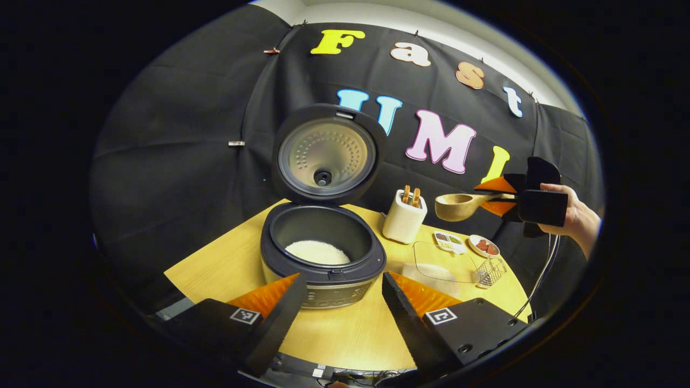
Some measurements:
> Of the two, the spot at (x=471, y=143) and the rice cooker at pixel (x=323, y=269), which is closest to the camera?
The nearer to the camera, of the spot at (x=471, y=143) and the rice cooker at pixel (x=323, y=269), is the rice cooker at pixel (x=323, y=269).
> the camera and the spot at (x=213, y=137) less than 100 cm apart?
yep
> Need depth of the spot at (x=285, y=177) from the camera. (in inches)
The spot at (x=285, y=177) has a depth from the camera of 13.7 in.
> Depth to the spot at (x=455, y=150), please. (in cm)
The spot at (x=455, y=150) sits 72.7 cm from the camera.
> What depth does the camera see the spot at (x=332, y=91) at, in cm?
The spot at (x=332, y=91) is at a depth of 70.3 cm.
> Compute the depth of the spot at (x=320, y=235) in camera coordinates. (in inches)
In camera coordinates, the spot at (x=320, y=235) has a depth of 16.4 in.
